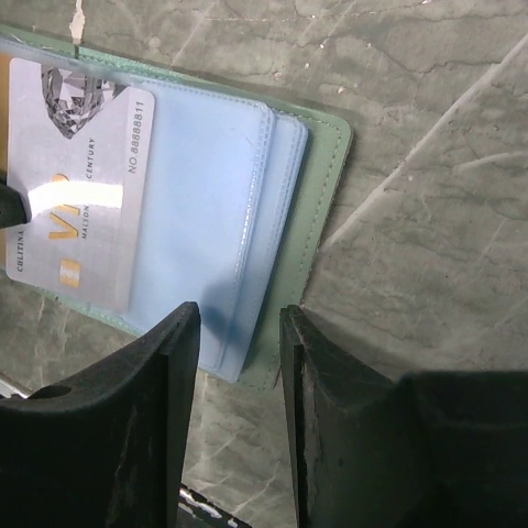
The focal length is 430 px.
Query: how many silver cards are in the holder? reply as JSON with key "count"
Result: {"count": 1}
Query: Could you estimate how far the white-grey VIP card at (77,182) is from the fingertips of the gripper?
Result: Approximately 7.7cm.
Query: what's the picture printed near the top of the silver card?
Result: a cut diamond
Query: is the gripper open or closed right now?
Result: It's partly open, with a gap between the two fingers.
